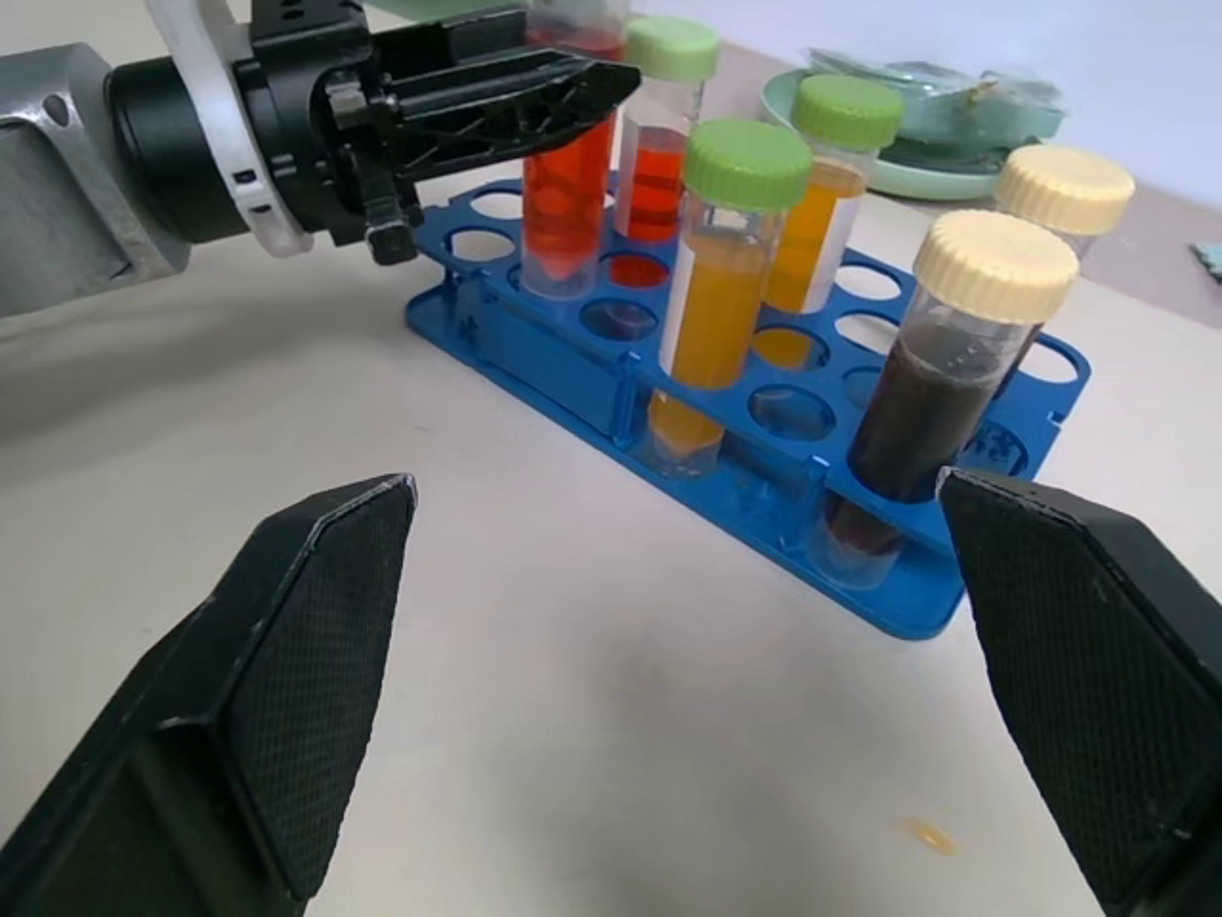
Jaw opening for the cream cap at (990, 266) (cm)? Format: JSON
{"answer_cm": 3.4}
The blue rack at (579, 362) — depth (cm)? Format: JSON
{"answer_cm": 27.6}
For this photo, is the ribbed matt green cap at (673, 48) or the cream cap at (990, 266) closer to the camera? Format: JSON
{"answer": "cream cap"}
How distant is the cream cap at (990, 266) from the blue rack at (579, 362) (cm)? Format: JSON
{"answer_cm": 14.2}
